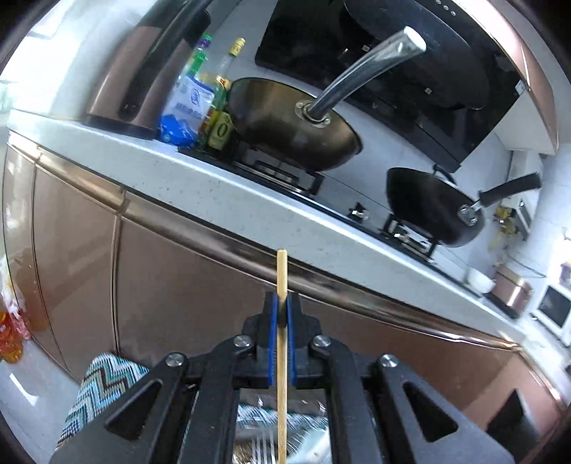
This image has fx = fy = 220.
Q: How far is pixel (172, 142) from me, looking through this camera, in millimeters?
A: 374
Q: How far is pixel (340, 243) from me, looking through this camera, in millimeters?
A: 206
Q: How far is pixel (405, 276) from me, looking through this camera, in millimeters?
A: 219
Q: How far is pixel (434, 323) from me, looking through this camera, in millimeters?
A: 253
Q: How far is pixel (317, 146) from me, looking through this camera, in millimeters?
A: 387
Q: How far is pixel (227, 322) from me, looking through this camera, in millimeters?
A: 241
